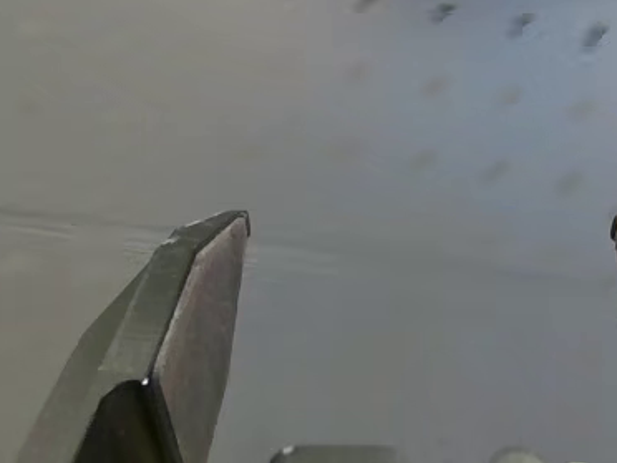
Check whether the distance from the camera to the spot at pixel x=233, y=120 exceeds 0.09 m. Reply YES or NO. YES
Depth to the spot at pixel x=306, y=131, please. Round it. approximately 0.21 m
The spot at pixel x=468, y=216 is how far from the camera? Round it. approximately 0.21 m
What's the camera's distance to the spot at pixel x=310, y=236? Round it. approximately 0.21 m
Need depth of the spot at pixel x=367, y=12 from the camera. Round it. approximately 0.20 m
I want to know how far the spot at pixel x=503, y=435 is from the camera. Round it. approximately 0.22 m
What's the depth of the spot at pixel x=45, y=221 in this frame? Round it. approximately 0.22 m
